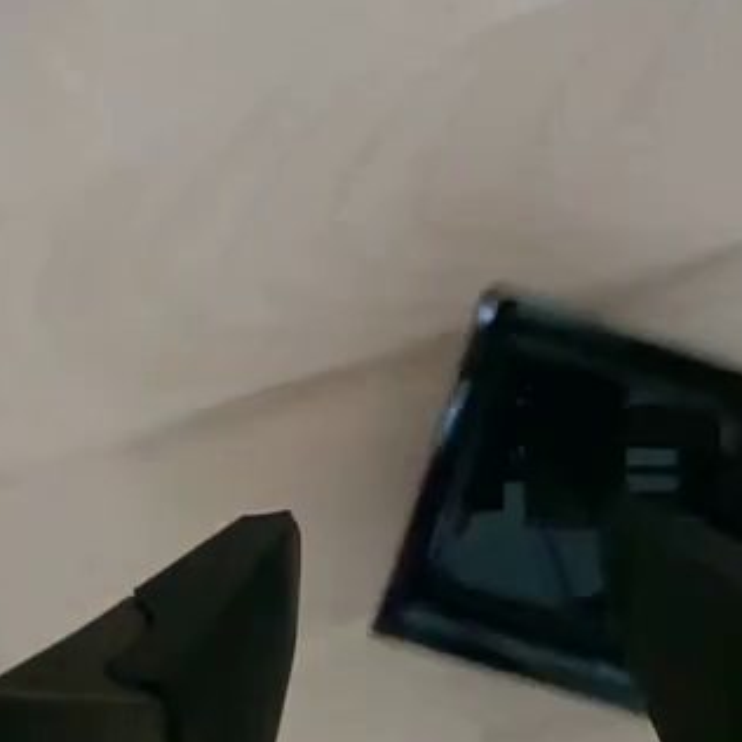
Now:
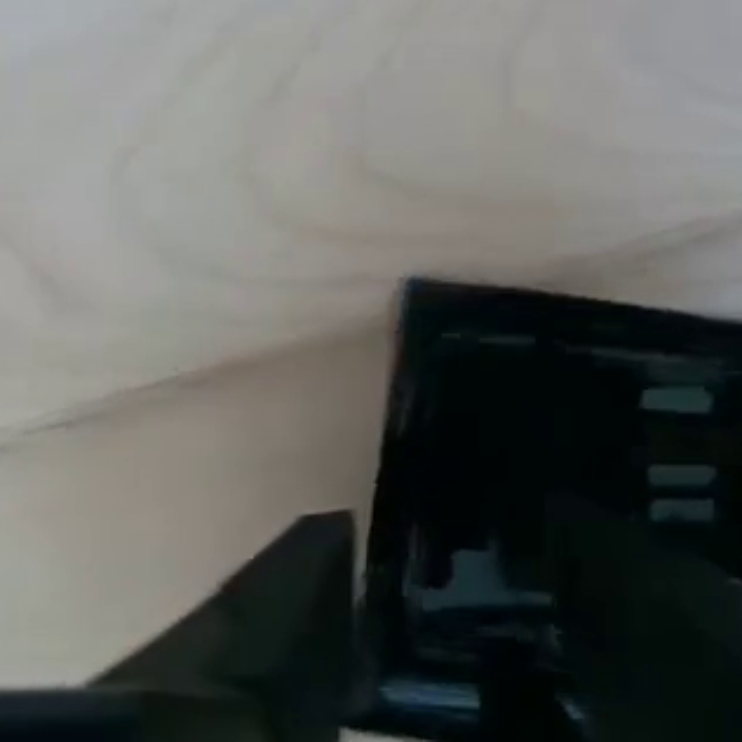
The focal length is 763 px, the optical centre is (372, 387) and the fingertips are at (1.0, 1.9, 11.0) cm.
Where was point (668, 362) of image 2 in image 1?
[665, 386]
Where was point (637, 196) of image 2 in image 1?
[653, 235]
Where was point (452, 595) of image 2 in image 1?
[469, 543]
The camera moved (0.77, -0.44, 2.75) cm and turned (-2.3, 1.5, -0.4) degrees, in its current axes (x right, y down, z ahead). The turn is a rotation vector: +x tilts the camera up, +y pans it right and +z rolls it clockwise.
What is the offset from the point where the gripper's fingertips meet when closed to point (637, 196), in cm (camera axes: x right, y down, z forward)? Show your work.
Match in image 1: (653, 235)
Lens distortion: small, but the parallax is too slight for a reliable depth
Estimated depth ≈ 10.0 cm
Right of the camera = (x - centre x) * depth / focal length = (637 - 372) * 10.0 / 763 = 3.5 cm
Down from the camera = (y - centre y) * depth / focal length = (196 - 387) * 10.0 / 763 = -2.5 cm
Offset = (right, down, depth) - fingertips = (3.5, -2.5, 10.0) - (1.0, 1.9, 11.0) = (2.5, -4.4, -1.0) cm
Between the fingers? no
